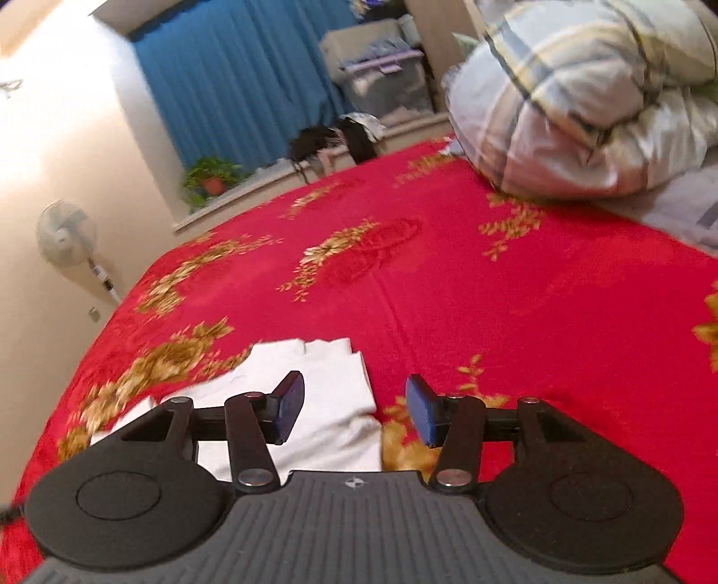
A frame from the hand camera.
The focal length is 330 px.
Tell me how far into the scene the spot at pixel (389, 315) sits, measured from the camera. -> Around 494 millimeters
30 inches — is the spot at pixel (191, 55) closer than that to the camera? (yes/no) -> No
